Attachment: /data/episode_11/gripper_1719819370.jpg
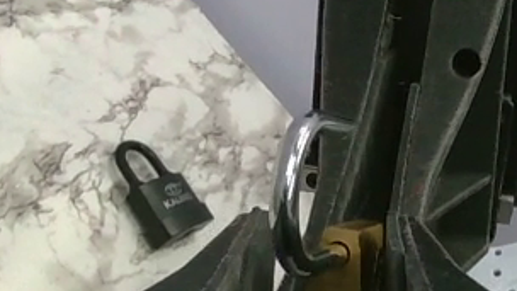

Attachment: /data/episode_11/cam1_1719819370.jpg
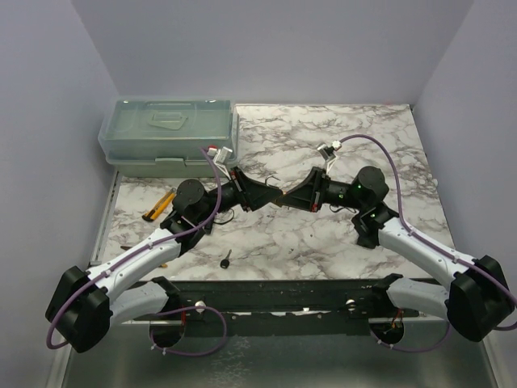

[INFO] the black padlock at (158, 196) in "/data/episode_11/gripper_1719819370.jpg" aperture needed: 44 mm.
